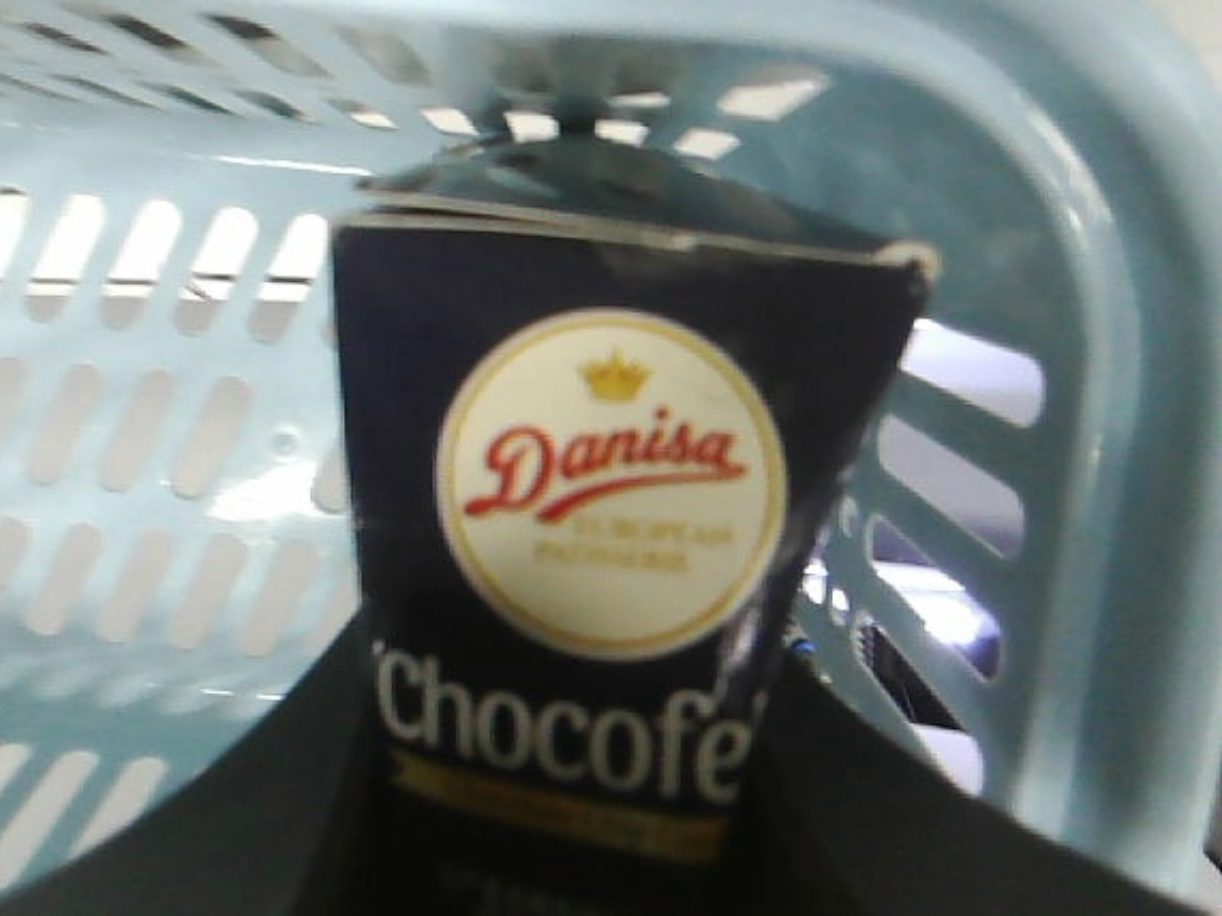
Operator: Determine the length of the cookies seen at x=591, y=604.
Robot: roughly 5.8 centimeters
